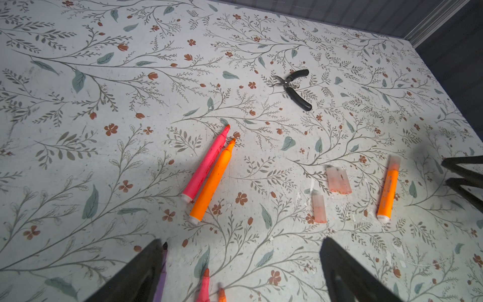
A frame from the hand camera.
Operator: Is the pink pen at (188, 194) still farther away than 20 centimeters along the line the tool tip is pointing?
Robot: No
Operator: In gripper-forward terms, how far away is the orange pen at (202, 203) from the tips (centimetres)?
Robot: Approx. 9.7 centimeters
Operator: Is the gripper's aim off the orange pen at (202, 203) by no more than 3 centimeters?
Robot: No
Operator: For alignment with the pink pen at (188, 194), what lateral step should the arm take (centimetres)?
Robot: Left by 6.3 centimeters
